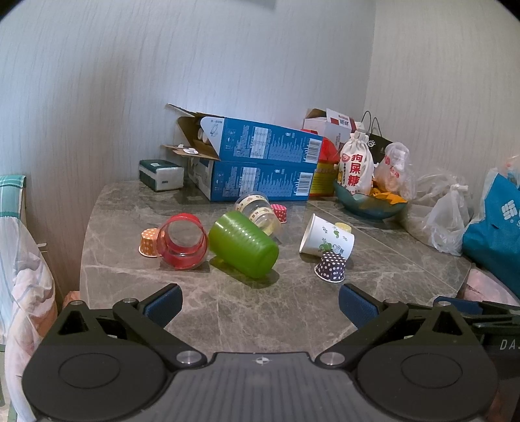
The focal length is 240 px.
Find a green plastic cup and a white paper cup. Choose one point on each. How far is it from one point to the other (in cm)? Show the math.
Green plastic cup: at (237, 241), depth: about 31.9 cm
White paper cup: at (322, 236), depth: about 38.5 cm
Gap across the image: about 13.1 cm
Depth gap = 38.5 - 31.9 = 6.6 cm
Straight-line distance = sqrt(gap across the image^2 + depth gap^2) = sqrt(13.1^2 + 6.6^2) = 14.7 cm
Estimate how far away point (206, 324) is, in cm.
24.3
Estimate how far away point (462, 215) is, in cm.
57.7
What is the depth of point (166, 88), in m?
0.62
